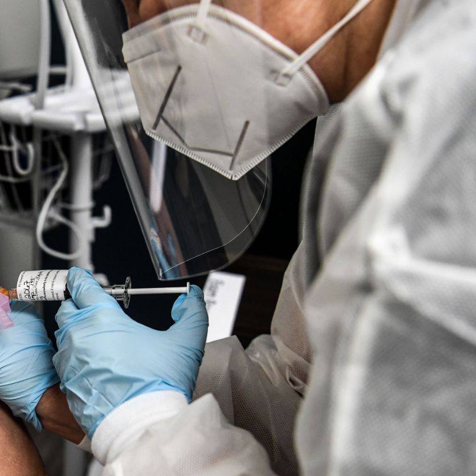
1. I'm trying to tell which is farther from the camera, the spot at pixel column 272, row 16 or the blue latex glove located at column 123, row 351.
blue latex glove located at column 123, row 351
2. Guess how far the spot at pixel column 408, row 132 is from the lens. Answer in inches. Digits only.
15.9
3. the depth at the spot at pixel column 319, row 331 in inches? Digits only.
17.0
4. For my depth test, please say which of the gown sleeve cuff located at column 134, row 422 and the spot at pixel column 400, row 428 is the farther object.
gown sleeve cuff located at column 134, row 422
